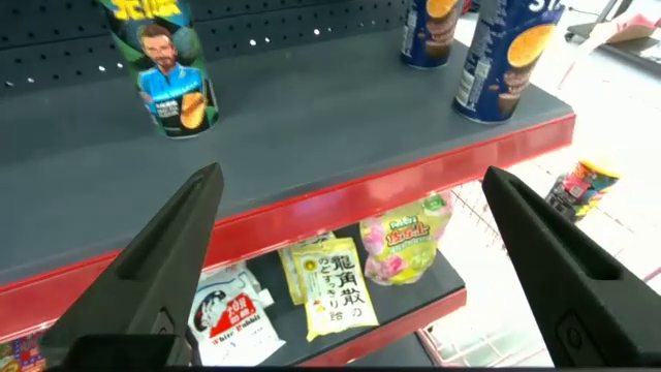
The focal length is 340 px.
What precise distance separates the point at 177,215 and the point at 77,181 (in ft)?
0.899

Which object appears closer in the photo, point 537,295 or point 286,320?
point 537,295

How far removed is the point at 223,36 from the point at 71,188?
0.926 ft

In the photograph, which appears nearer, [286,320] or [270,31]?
[270,31]

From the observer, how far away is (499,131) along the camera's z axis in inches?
13.84

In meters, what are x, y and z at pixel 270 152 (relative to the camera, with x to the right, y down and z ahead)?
(-0.058, -0.038, 0.330)

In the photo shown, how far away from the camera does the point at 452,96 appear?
1.314ft

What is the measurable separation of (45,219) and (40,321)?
0.261ft

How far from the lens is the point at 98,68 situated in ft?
1.424

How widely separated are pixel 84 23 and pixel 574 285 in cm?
52.6

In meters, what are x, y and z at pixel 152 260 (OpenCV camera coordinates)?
(-0.045, 0.018, 0.086)

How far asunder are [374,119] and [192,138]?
192 mm

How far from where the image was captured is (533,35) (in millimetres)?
294

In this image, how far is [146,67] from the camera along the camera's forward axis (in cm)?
29.6

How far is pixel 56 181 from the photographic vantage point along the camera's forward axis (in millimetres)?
307

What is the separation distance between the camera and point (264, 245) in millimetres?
290

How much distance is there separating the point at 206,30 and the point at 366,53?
0.224 m

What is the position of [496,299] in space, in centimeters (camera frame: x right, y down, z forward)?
(57.8, 37.6, 117.7)

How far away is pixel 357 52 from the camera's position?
1.641ft

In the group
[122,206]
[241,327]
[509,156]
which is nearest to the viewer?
[122,206]

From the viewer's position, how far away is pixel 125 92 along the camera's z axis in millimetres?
421

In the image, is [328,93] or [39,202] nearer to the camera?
[39,202]

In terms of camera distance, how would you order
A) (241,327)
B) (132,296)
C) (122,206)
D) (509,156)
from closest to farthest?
(132,296)
(122,206)
(509,156)
(241,327)
